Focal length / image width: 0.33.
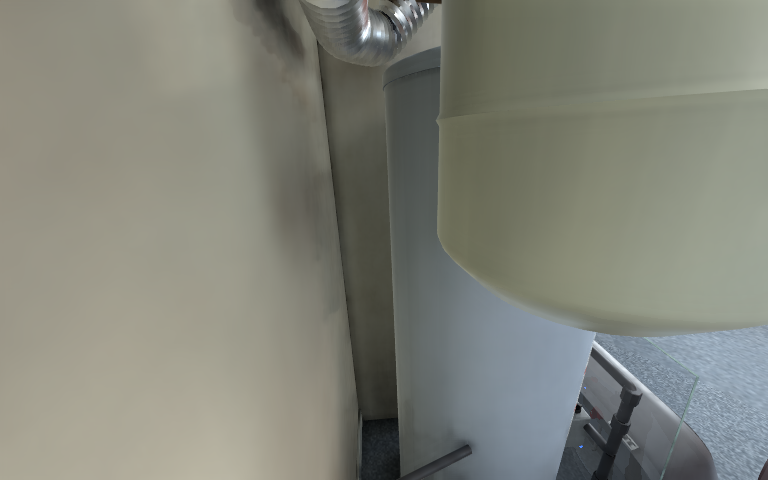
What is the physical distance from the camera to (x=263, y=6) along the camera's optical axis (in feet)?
1.153

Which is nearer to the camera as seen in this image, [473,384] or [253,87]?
[253,87]

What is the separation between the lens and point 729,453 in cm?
107.3

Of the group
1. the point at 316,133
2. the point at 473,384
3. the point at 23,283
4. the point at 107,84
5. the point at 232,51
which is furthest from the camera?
the point at 316,133

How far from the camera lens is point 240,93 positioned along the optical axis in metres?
0.270

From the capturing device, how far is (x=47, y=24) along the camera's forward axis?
0.107 meters

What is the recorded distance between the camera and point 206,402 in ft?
0.618

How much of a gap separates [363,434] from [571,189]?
139.3 cm

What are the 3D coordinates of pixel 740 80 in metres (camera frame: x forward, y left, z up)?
(0.102, -0.131, 0.059)

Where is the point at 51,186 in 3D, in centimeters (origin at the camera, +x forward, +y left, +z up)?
(10.5, 12.6, 2.0)

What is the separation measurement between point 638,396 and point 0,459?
2.837 feet

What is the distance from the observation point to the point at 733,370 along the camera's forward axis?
1422 mm

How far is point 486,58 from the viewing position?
6.09 inches

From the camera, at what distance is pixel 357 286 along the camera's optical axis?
3.340 feet

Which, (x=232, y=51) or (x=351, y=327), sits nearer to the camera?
(x=232, y=51)

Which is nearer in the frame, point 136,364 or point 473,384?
point 136,364

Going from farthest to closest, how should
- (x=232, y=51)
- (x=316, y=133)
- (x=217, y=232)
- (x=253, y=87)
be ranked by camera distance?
(x=316, y=133), (x=253, y=87), (x=232, y=51), (x=217, y=232)

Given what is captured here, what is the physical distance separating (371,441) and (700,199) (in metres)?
1.388

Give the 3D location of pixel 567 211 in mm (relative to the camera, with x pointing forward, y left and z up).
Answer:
(143, -94, 15)

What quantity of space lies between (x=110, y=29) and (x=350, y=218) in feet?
2.599

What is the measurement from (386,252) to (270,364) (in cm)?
69.5

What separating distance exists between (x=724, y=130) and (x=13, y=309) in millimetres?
265

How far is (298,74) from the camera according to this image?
0.516 metres
